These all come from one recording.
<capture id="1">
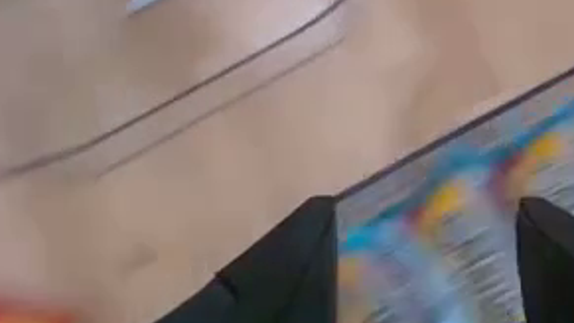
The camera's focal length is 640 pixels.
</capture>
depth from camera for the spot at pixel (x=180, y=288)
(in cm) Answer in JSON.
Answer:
{"answer_cm": 42.3}
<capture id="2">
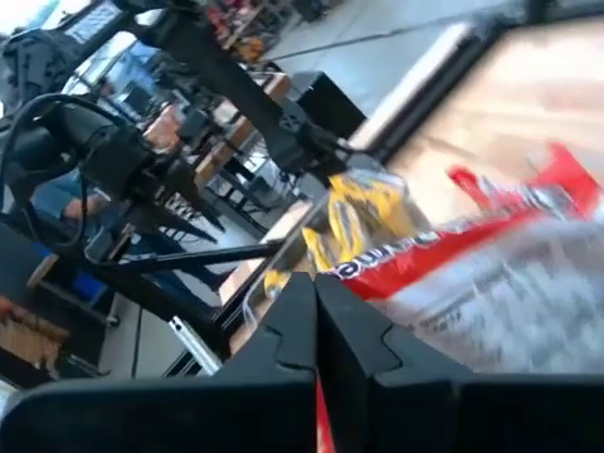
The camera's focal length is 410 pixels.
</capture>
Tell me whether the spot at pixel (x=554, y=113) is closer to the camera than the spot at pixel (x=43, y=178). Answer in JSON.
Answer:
{"answer": false}
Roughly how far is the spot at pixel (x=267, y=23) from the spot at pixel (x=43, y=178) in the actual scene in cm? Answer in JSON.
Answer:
{"answer_cm": 562.2}
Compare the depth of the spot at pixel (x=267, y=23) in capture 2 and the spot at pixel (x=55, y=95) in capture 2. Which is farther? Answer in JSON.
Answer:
{"answer": "spot at pixel (x=267, y=23) in capture 2"}
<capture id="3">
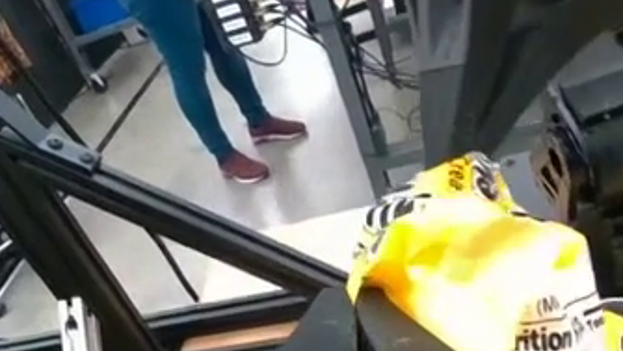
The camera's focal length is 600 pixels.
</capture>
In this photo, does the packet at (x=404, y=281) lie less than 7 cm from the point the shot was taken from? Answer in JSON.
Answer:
{"answer": false}
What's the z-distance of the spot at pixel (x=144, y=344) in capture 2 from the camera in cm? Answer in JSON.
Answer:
{"answer_cm": 366.9}
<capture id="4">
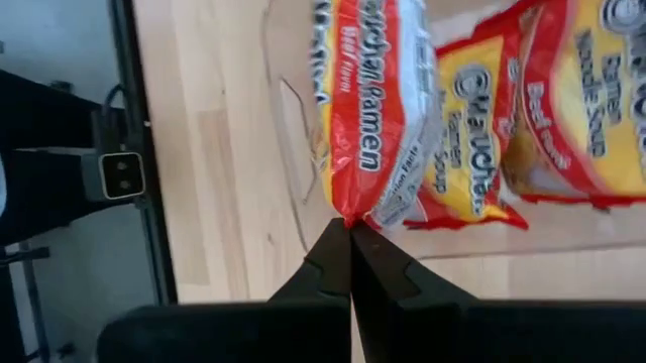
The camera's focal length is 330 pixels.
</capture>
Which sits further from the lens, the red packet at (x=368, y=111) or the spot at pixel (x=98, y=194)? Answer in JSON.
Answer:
{"answer": "spot at pixel (x=98, y=194)"}
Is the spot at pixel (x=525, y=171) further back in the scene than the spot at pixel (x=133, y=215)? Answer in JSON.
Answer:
{"answer": false}
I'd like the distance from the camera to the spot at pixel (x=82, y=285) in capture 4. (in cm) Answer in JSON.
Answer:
{"answer_cm": 163.9}
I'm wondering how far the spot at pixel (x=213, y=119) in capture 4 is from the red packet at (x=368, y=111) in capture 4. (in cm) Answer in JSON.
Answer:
{"answer_cm": 25.0}
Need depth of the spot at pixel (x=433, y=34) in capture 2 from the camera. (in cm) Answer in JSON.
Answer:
{"answer_cm": 296.4}
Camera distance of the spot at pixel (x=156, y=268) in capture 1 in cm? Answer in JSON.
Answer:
{"answer_cm": 42.6}
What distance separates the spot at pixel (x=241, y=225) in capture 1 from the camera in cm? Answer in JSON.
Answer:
{"answer_cm": 42.6}
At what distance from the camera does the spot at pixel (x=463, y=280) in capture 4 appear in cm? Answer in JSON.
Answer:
{"answer_cm": 26.9}
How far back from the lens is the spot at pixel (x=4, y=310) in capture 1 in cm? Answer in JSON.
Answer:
{"answer_cm": 40.5}
